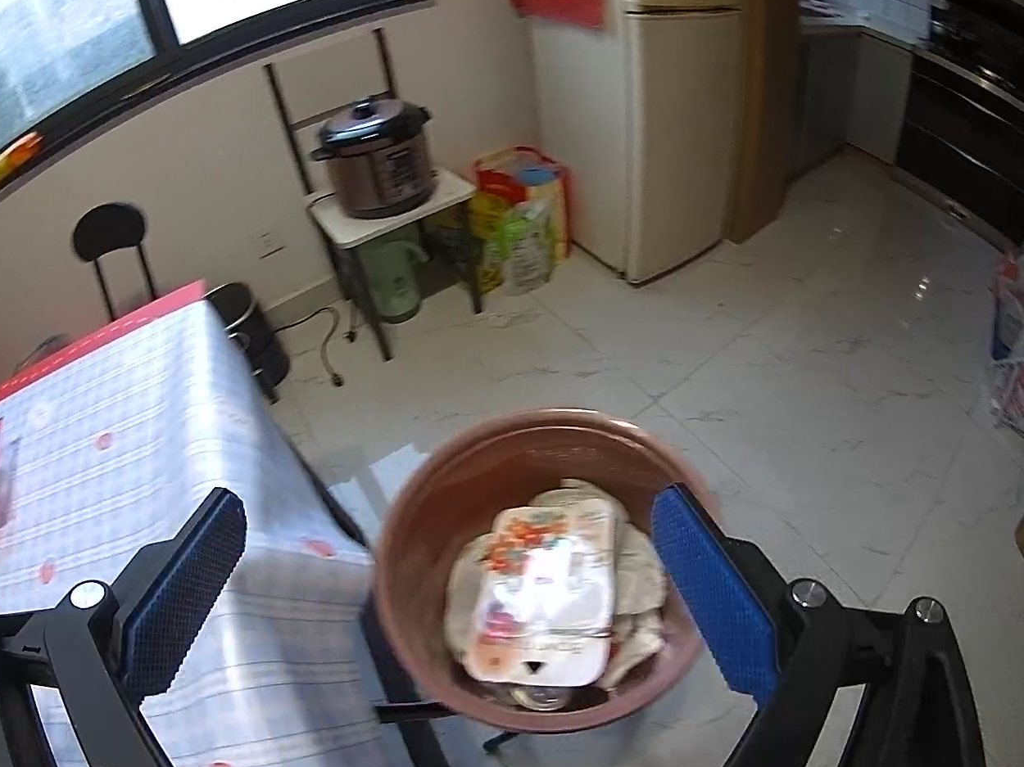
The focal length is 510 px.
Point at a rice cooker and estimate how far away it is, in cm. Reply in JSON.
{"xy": [372, 146], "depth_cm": 110.2}
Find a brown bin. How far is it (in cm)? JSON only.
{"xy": [495, 466], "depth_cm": 42.7}
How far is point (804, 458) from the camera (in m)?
1.005
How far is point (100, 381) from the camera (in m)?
0.522
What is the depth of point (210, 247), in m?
1.430
